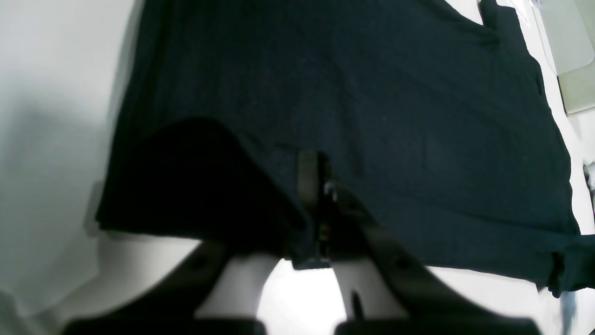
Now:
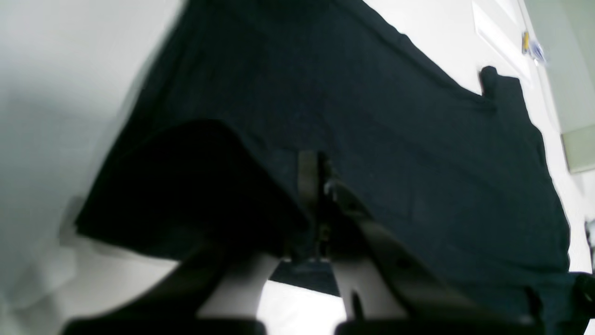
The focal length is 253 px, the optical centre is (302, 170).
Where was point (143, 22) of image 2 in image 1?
out of view
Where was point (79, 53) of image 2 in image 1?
out of view
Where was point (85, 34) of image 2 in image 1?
out of view
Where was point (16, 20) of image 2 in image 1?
out of view
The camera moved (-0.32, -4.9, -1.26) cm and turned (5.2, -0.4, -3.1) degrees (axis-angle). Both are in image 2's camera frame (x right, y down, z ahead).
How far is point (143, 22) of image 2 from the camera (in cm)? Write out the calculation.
Same point in image 1: out of view, so can't triangulate
Depth by eye ≈ 16.4 cm
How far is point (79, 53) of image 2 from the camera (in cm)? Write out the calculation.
Same point in image 1: out of view, so can't triangulate
Depth by eye ≈ 14.4 cm
